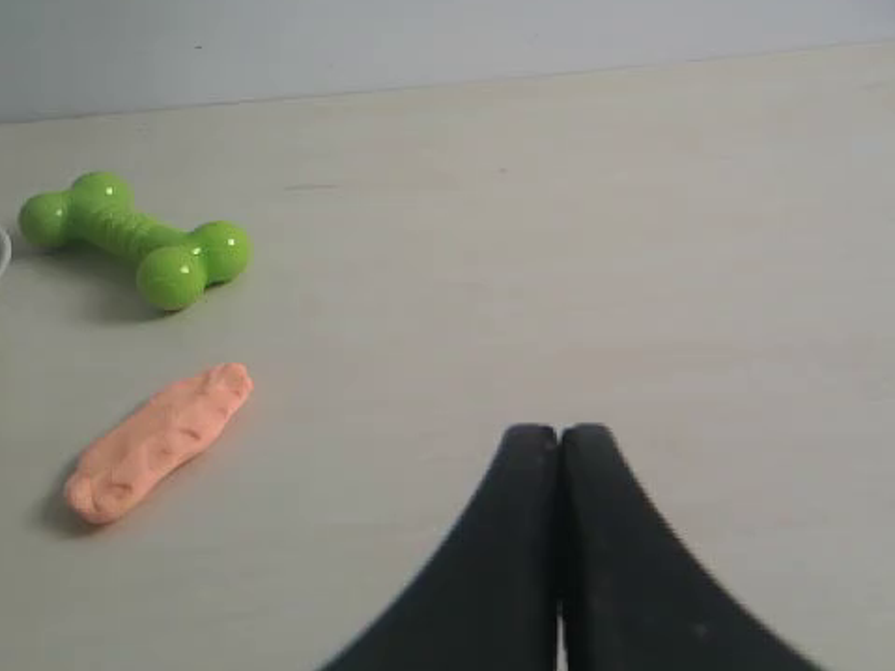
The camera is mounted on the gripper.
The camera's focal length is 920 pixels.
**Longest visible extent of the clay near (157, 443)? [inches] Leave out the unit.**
3.3

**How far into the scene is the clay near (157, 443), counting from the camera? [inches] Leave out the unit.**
14.4

